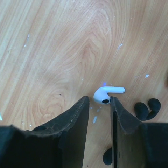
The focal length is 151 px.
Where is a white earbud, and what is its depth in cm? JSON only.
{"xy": [105, 94], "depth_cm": 15.0}
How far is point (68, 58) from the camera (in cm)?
14.5
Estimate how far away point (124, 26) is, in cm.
14.0
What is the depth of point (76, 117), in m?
0.092
